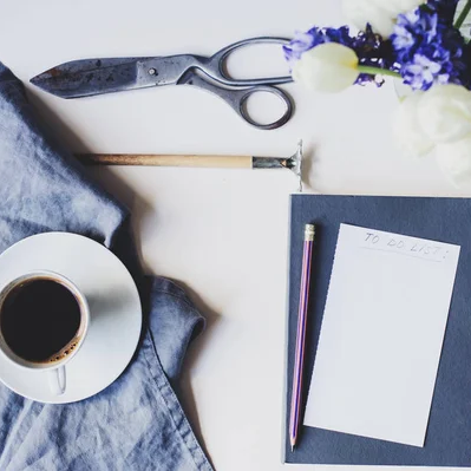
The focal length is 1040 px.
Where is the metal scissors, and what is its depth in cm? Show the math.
Pixel: (168, 74)
Endpoints: (31, 79), (288, 82)
Apparent span = √((288 − 31)² + (82 − 79)²) = 257 px
Actual span ≈ 21.3 cm
Distance from the camera = focal length × actual span / apparent span = 1040 × 21.3 / 257 = 86.2 cm
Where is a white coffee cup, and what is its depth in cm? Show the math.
Pixel: (56, 355)
Endpoints: (19, 276), (65, 391)
Apparent span = √((65 − 19)² + (391 − 276)²) = 124 px
Actual span ≈ 9.4 cm
Distance from the camera = focal length × actual span / apparent span = 1040 × 9.4 / 124 = 78.8 cm
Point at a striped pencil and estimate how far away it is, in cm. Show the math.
Pixel: (301, 340)
Endpoints: (292, 449), (311, 224)
Apparent span = √((311 − 292)² + (449 − 224)²) = 226 px
Actual span ≈ 18.4 cm
Distance from the camera = focal length × actual span / apparent span = 1040 × 18.4 / 226 = 84.7 cm
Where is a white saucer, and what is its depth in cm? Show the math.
Pixel: (102, 303)
Endpoints: (45, 234), (90, 396)
Apparent span = √((90 − 45)² + (396 − 234)²) = 168 px
Actual span ≈ 13.6 cm
Distance from the camera = focal length × actual span / apparent span = 1040 × 13.6 / 168 = 84.2 cm
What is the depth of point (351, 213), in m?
0.87
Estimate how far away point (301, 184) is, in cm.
87.1
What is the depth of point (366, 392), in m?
0.87
